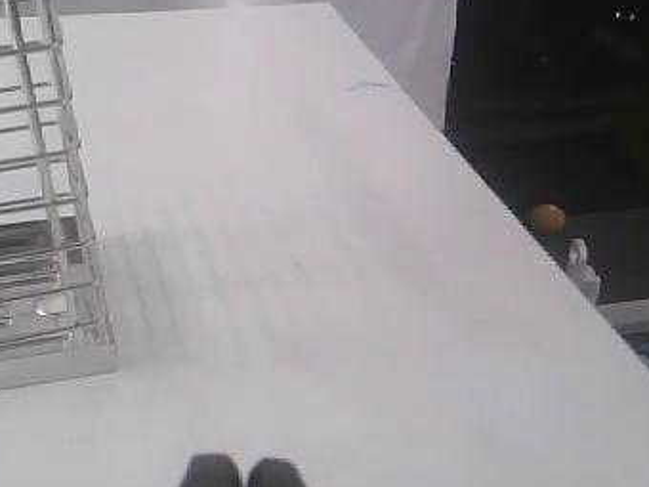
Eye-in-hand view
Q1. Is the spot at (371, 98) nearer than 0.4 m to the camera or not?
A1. No.

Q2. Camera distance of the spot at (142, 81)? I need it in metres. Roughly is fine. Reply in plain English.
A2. I'd say 0.64 m.

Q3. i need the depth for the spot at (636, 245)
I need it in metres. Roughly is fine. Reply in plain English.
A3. 1.86 m or so.

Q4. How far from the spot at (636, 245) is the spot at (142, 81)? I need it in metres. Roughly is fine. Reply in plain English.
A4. About 1.42 m, straight-line.

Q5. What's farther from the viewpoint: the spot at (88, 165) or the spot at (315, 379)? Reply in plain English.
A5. The spot at (88, 165) lies farther out.

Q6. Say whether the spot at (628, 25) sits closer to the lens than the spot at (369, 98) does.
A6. No.

